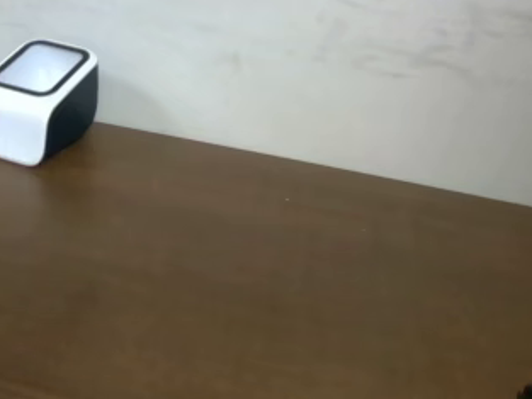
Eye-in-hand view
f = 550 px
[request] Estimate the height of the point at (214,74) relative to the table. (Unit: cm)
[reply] roughly 8.0 cm
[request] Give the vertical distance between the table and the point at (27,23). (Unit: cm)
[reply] roughly 9.9 cm
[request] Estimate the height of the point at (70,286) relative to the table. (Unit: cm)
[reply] roughly 0.0 cm
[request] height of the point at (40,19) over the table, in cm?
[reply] roughly 10.6 cm
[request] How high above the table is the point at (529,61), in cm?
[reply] roughly 15.3 cm
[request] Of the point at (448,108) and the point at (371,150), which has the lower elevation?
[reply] the point at (371,150)
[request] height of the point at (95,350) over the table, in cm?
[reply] roughly 0.0 cm
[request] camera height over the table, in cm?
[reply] roughly 24.9 cm
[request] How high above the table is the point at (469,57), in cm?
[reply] roughly 14.6 cm
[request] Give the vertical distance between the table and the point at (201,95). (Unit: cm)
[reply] roughly 5.4 cm
